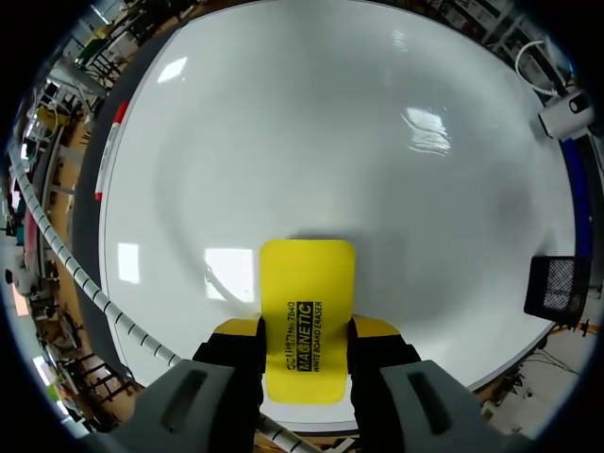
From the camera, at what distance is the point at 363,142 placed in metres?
0.131

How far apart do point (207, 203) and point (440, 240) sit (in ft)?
0.573

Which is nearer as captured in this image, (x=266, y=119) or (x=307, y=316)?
(x=307, y=316)

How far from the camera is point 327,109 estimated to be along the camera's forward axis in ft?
0.437

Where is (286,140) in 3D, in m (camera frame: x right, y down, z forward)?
(-0.015, -0.065, 0.132)

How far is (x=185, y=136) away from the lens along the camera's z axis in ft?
0.445

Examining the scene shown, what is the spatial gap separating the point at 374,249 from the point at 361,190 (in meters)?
0.041

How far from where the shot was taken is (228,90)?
0.450 feet

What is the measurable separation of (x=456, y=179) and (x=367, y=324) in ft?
0.444

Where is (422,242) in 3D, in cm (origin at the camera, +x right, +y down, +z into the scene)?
(8.3, 0.8, 12.5)

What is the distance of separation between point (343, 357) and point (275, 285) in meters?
0.052

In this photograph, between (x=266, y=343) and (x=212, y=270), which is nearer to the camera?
(x=266, y=343)

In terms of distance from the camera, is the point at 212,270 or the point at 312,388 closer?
the point at 312,388

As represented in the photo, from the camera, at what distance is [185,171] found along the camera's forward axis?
134mm

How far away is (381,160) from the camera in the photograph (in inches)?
5.11

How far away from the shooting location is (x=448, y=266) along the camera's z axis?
0.123 metres

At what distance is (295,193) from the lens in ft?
0.426

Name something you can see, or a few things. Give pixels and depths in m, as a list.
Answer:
- board (359, 142): 0.131 m
- eraser (307, 321): 0.090 m
